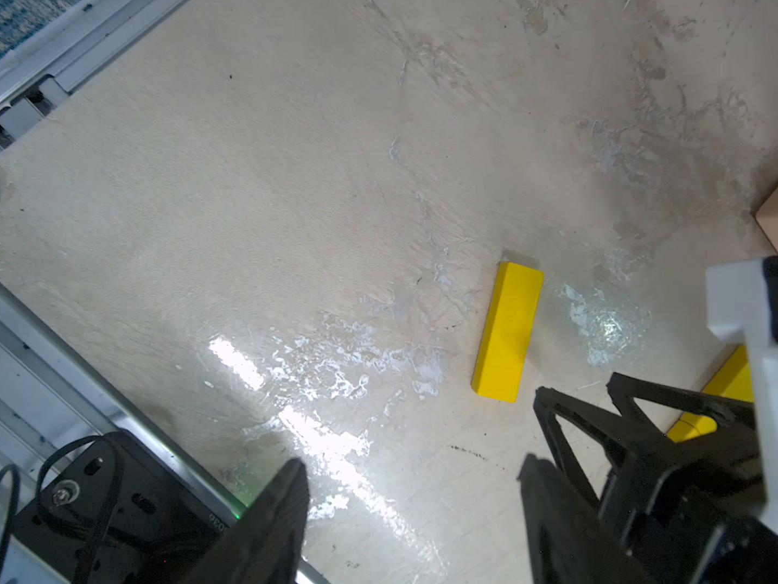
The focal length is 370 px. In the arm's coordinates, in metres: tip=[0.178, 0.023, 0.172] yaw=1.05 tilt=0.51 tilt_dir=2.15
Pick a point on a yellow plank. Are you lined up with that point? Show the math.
Yellow plank: pixel (517, 288)
Where the gripper would land: (371, 347)
Gap right in the image ≈ 0.101 m
Gap up in the image ≈ 0.037 m
Image right, in the arm's axes = (cos(yaw), sin(yaw)) = (cos(1.05), sin(1.05)) = (0.498, 0.867)
Image up, in the arm's axes = (-sin(yaw), cos(yaw)) = (-0.867, 0.498)
Move = gap right * image right + gap up * image up = 0.101 * (0.498, 0.867) + 0.037 * (-0.867, 0.498) = (0.018, 0.106) m
Goal = tip + move = (0.178, 0.023) + (0.018, 0.106) = (0.196, 0.129) m
Length of the move = sqrt(0.018^2 + 0.106^2) = 0.108 m
Lined up (within 0.02 m)? 0.108 >= 0.02, so no
